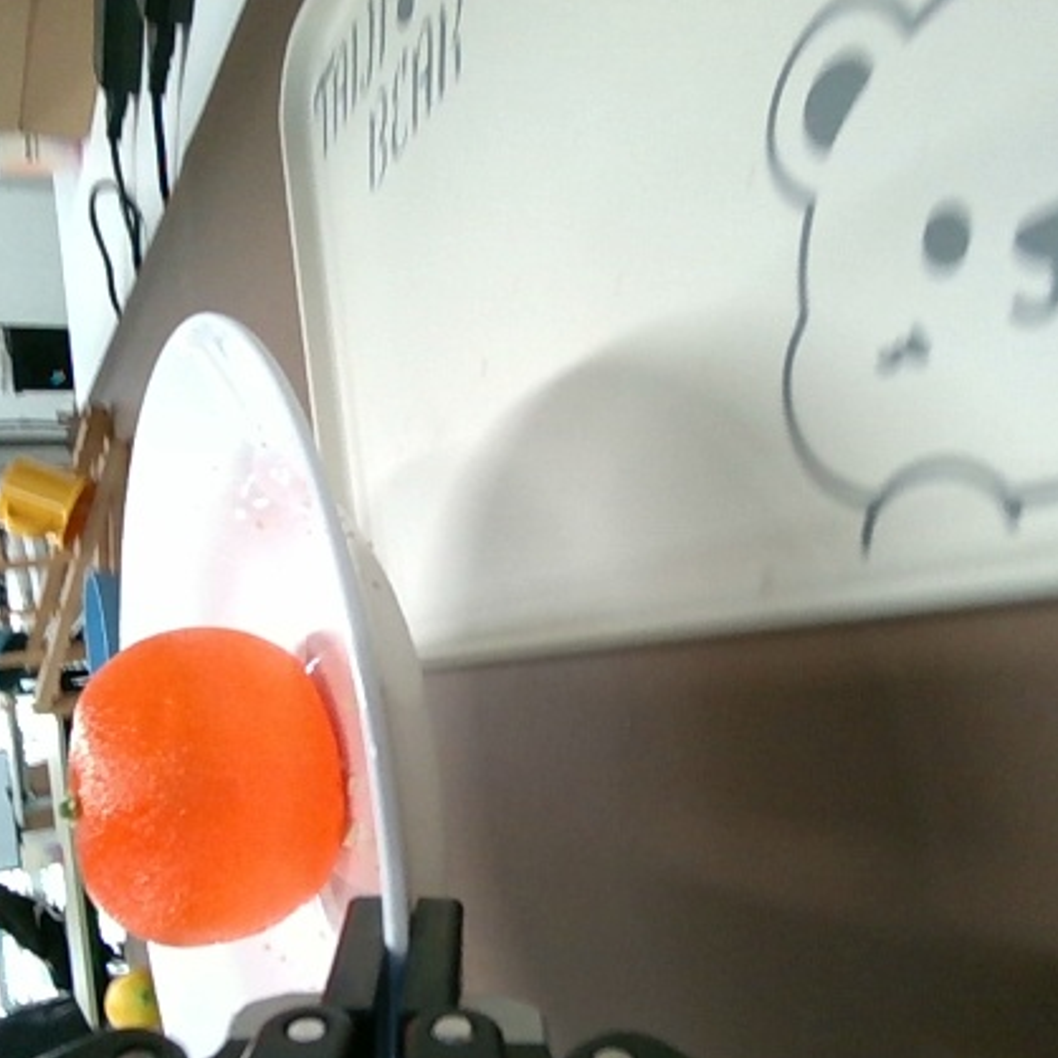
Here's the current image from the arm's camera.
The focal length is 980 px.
1. Is a small rightward camera yaw a good way to centre the plate seen at (x=241, y=542)?
no
2. If arms enter from the left and right edges of the photo and the nearer arm always does the grasp, should the left arm take the plate seen at (x=241, y=542)?
yes
